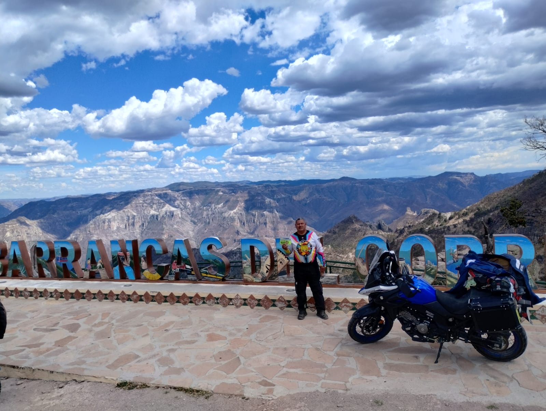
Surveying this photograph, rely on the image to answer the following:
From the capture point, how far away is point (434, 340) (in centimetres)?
495

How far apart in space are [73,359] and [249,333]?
258 cm

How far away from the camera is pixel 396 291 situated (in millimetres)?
5113

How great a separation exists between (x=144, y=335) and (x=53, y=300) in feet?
13.2

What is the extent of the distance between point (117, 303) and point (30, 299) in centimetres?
256

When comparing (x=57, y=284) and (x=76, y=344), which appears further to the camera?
(x=57, y=284)

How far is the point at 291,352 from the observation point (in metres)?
5.50

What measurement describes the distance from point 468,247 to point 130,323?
6.24m

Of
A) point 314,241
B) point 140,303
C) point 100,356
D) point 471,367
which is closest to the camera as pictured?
point 471,367

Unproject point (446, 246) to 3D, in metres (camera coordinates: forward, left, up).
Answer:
(7.33, -3.25, -0.77)

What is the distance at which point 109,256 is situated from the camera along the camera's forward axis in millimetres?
10531

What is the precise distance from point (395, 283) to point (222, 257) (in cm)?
468

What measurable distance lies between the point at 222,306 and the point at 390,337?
11.1 ft

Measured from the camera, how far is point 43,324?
23.9 ft

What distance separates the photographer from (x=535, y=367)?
4.69 meters

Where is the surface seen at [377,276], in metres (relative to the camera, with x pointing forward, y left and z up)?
(5.33, -1.42, -0.96)

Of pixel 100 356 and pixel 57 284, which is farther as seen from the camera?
pixel 57 284

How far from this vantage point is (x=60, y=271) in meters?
10.4

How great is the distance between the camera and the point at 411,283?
5.07 meters

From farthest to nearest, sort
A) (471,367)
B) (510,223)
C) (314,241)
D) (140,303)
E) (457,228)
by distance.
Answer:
(457,228), (510,223), (140,303), (314,241), (471,367)

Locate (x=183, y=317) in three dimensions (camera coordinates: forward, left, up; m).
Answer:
(7.27, 1.66, -2.07)

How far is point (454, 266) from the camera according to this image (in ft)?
23.5

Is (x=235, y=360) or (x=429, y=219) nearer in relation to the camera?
(x=235, y=360)
